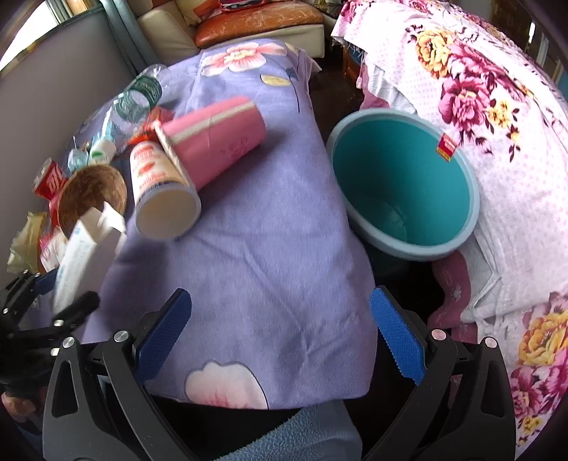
> How far is the point at (458, 142) beyond the point at (317, 382) as seen from the camera, in cm? Leave out the unit.
13.1
> How far is the point at (178, 83) beyond the point at (142, 184) as seen from the camera, in cm? Leave out the unit.
15.4
> is the point at (290, 273) further away than 7 centimeters from cam
Yes or no?
yes
> Give the depth of the point at (247, 289) relative to the camera. Measure in cm. Leave out the unit.
15.9
> Is the separation between the point at (243, 335) and the camera under 9 centimeters? Yes or no?
no
